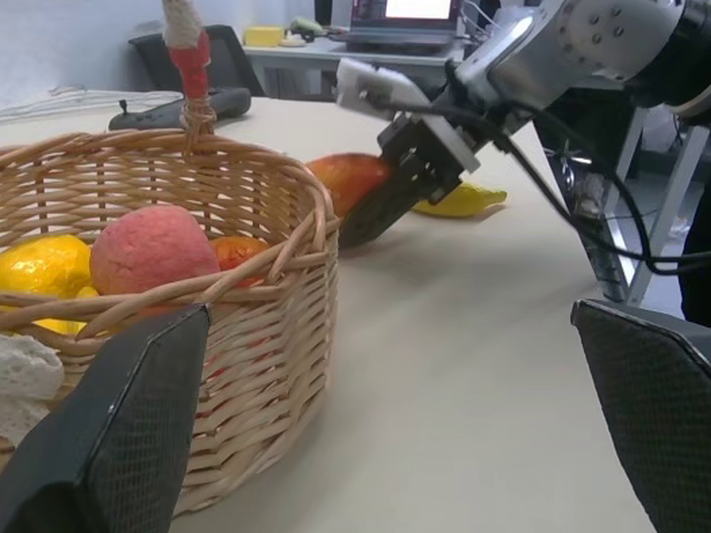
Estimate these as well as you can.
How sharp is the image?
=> The image is somewhat soft and grainy, but the main objects are still easy to make out.
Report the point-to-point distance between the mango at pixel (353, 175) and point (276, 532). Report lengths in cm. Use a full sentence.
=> In the real scene, the mango at pixel (353, 175) and point (276, 532) are separated by 24.8 cm, point to point.
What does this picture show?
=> A wicker basket holding colourful fruit sits on a pale table, while a robot arm reaches toward more fruit on the table behind it.
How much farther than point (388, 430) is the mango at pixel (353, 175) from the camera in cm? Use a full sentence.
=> The extra depth of the mango at pixel (353, 175) over point (388, 430) is 12.8 cm.
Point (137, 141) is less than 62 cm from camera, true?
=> yes
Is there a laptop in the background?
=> Yes, an open laptop is on a desk in the background.
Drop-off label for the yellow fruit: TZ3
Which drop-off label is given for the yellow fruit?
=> The drop-off label for the yellow fruit is TZ3.
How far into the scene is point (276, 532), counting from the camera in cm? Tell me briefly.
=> The depth of point (276, 532) is 20.3 cm.
